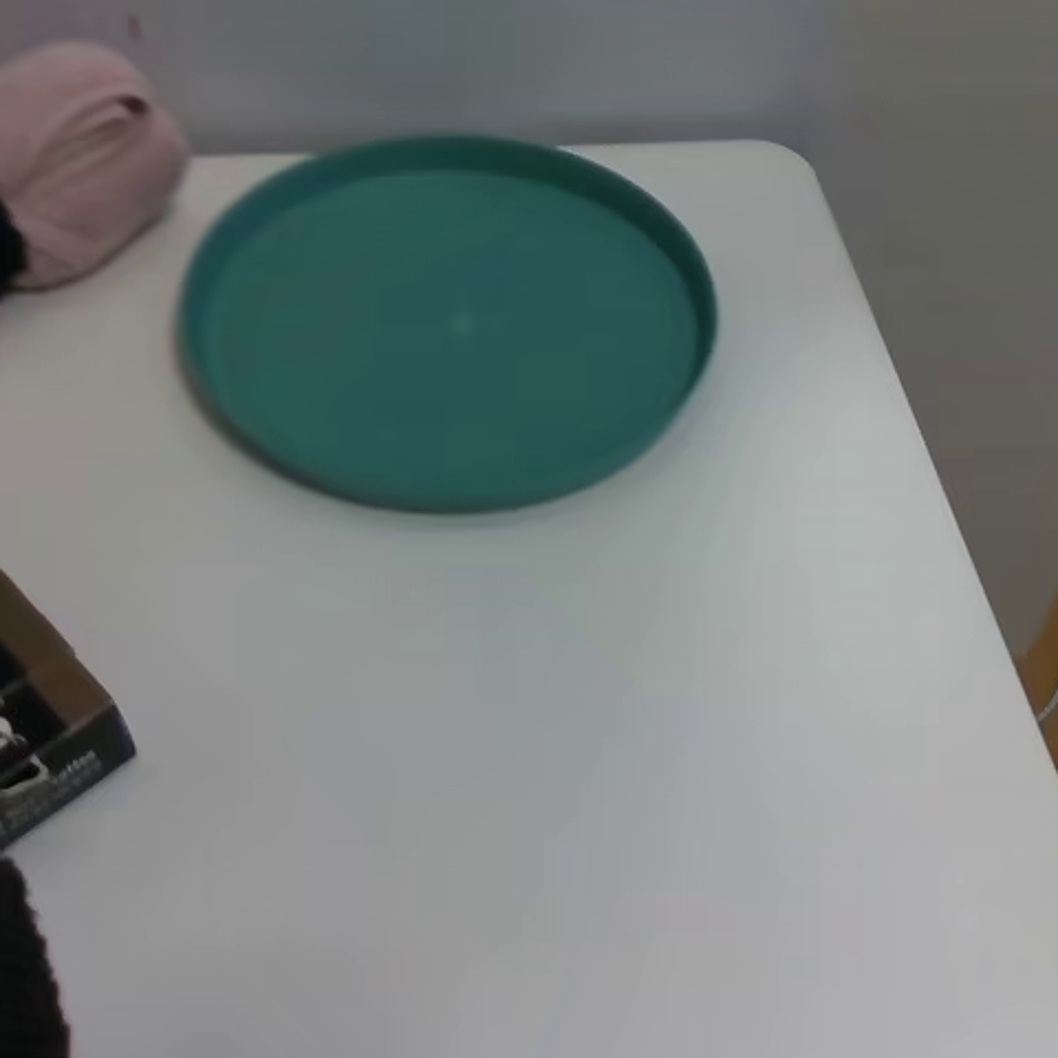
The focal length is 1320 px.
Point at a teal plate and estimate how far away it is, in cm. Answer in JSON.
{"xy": [448, 320], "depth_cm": 50.7}
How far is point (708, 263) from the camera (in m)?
0.549
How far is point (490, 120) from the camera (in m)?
0.595
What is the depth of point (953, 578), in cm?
45.4
